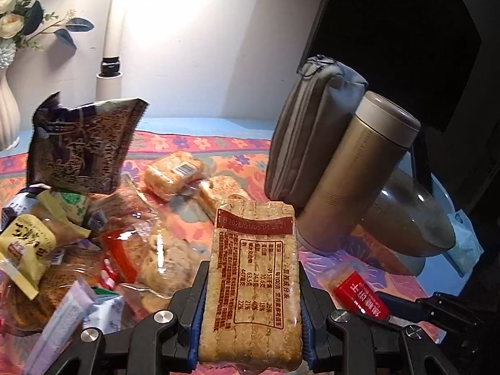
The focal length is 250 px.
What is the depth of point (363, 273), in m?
0.30
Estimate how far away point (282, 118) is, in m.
0.29
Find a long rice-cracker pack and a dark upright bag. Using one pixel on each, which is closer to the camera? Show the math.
Long rice-cracker pack: at (255, 275), depth ≈ 9.3 cm
Dark upright bag: at (86, 144), depth ≈ 18.2 cm
Depths: 9.3 < 18.2
Answer: long rice-cracker pack
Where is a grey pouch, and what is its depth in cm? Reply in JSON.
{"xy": [310, 132], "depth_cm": 27.1}
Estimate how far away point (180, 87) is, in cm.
47.6
